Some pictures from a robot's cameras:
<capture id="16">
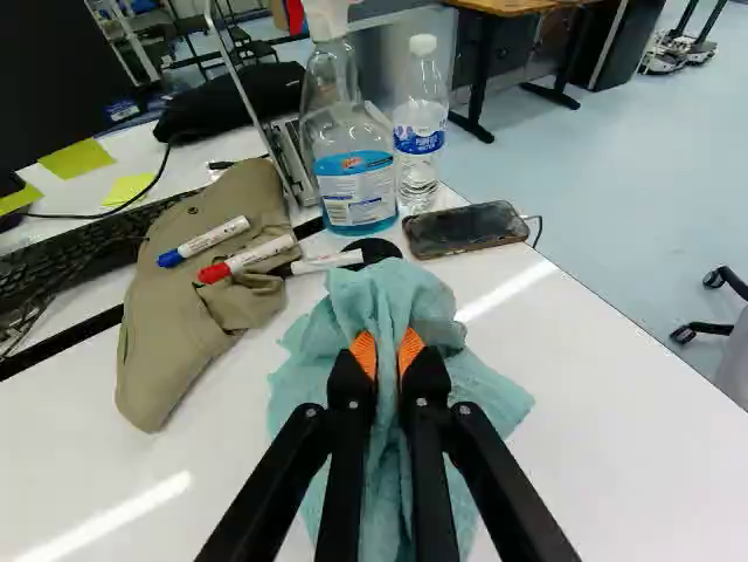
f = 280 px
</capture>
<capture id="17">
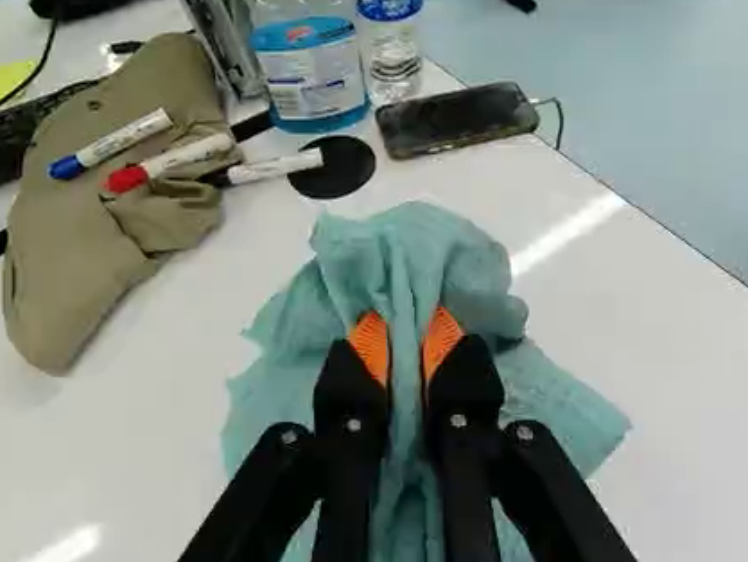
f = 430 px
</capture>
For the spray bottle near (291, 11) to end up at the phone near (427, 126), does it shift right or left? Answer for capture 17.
right
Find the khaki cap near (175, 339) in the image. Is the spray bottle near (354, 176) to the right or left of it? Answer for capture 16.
right
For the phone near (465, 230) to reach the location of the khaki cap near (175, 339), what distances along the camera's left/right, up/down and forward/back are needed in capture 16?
left by 13.0 in; down by 5.3 in; back by 3.4 in
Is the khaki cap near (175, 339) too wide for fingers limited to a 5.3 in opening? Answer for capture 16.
yes
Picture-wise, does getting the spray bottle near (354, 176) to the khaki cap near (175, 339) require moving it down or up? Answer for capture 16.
down
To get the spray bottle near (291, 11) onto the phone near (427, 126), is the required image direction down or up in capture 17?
down
